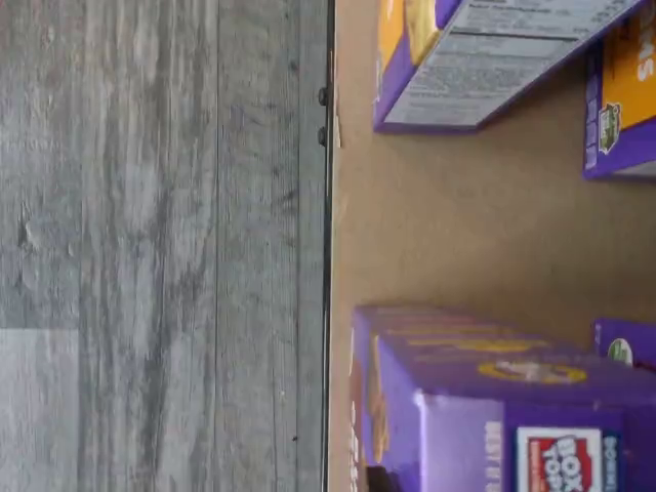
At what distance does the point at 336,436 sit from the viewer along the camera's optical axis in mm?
295

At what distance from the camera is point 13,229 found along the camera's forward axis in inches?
13.90

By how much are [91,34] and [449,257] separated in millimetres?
241

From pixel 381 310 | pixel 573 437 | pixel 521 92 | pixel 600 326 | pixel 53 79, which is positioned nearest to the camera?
pixel 573 437

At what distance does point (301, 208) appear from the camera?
1.204 ft

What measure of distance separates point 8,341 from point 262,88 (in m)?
0.20

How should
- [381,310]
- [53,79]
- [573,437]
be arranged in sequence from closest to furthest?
1. [573,437]
2. [381,310]
3. [53,79]

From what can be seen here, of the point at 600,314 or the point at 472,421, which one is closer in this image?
the point at 472,421

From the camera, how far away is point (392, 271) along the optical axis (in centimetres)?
30.1

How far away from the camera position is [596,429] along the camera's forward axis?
10.0 cm

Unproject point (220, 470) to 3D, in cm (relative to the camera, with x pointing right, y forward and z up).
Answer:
(-6.7, 36.1, -12.4)

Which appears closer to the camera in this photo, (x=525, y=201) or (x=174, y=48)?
(x=525, y=201)

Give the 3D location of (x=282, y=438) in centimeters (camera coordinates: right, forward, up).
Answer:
(-3.2, 36.5, -10.6)

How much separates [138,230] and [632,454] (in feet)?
1.01

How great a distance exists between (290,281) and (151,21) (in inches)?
6.73

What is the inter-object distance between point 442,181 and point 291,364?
0.14 meters

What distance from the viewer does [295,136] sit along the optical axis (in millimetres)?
367

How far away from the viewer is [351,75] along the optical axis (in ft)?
0.99

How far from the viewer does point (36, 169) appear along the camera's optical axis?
354 millimetres

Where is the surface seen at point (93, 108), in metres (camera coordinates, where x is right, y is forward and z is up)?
(-0.140, 0.357, 0.086)

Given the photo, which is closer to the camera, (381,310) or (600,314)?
(381,310)

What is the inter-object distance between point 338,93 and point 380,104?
36mm

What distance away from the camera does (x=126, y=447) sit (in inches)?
14.04
